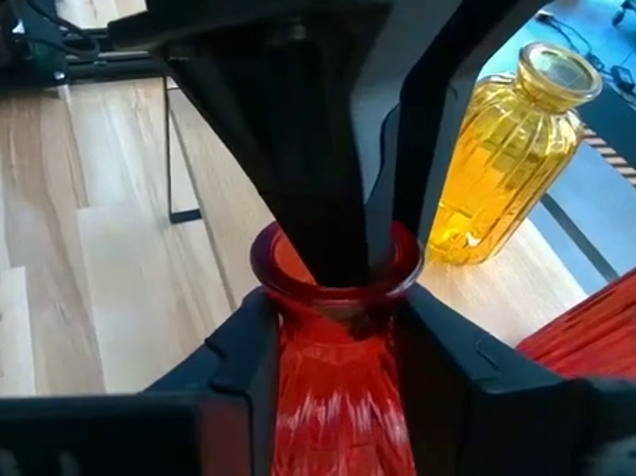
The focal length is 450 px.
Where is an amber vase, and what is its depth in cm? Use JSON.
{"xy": [521, 128], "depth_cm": 19.0}
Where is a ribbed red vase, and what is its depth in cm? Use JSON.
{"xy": [342, 433], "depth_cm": 10.2}
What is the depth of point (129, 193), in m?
0.42
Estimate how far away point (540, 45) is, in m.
0.19
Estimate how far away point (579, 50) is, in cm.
261.9
